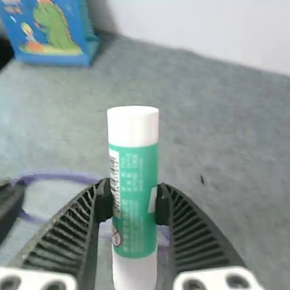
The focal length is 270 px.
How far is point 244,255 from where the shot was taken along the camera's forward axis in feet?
1.120

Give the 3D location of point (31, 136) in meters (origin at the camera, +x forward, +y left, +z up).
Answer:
(0.539, 0.223, 0.017)

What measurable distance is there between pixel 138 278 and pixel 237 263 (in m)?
0.069

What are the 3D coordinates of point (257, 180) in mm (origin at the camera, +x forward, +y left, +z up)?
(383, -156, -49)

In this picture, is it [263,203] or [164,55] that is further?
[164,55]

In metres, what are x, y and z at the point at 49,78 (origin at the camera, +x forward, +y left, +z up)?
(0.607, 0.212, 0.147)

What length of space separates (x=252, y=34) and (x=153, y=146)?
1.344 ft

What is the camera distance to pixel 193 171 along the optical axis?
1.365 ft

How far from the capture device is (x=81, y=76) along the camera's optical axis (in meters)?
0.583

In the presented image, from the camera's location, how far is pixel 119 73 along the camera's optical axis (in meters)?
0.568

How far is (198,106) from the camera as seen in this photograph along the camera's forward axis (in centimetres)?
47.3

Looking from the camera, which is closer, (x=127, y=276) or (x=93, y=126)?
(x=127, y=276)

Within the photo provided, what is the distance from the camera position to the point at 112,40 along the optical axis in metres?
0.626

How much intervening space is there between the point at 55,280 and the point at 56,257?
0.011m

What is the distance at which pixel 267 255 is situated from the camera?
0.335 metres

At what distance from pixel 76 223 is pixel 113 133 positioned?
41mm

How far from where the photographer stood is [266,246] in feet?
1.116

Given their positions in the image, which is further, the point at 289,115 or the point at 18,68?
the point at 18,68

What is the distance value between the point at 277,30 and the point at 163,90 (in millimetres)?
206

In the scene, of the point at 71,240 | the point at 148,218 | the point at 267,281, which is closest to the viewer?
the point at 71,240

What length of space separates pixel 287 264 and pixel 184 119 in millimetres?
253

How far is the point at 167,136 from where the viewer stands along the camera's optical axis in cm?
45.9

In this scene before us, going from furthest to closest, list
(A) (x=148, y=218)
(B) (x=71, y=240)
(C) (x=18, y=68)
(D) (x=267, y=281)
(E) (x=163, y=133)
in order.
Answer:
(C) (x=18, y=68) > (E) (x=163, y=133) > (D) (x=267, y=281) > (A) (x=148, y=218) > (B) (x=71, y=240)
